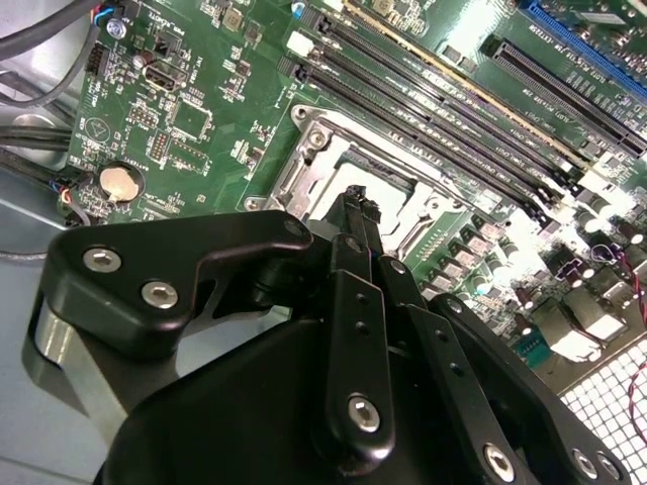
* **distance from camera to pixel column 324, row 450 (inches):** 2.4
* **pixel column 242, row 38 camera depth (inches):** 6.9
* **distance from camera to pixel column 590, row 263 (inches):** 8.8
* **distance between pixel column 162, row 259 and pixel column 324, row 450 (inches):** 1.8
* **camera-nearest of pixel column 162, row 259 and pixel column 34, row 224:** pixel column 162, row 259
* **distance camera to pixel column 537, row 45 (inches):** 6.7
